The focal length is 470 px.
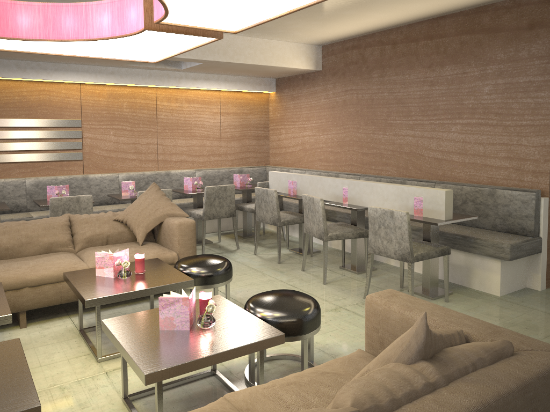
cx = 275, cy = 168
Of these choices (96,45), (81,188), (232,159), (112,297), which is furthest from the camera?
(232,159)

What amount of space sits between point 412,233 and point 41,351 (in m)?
3.18

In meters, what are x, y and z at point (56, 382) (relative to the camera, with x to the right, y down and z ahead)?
(-1.18, 1.16, 2.57)

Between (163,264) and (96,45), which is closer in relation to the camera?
(96,45)

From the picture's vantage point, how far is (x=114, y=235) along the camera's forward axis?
401 cm

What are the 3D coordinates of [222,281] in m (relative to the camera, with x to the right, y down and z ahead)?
(-0.36, 0.78, 3.29)

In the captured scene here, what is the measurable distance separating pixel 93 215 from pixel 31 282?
0.88 metres

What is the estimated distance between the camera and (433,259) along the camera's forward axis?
389 centimetres

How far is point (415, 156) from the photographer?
16.7ft

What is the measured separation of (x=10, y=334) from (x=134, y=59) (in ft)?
6.94

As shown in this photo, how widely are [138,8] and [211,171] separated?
4250 mm

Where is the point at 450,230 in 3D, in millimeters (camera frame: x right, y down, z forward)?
(1571, 552, 4240)

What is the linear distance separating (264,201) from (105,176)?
2207mm

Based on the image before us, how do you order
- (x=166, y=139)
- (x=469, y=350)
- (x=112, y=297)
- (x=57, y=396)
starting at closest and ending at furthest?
(x=469, y=350), (x=57, y=396), (x=112, y=297), (x=166, y=139)

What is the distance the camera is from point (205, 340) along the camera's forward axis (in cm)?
211

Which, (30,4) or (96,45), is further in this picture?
(96,45)

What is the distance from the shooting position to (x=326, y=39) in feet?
19.3

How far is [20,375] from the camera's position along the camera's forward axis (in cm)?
182

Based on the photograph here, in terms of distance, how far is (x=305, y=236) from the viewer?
4562mm

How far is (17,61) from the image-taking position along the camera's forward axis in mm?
5311

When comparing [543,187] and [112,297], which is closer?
[112,297]

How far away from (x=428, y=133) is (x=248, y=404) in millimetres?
3899

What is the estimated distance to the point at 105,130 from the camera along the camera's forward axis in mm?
6064
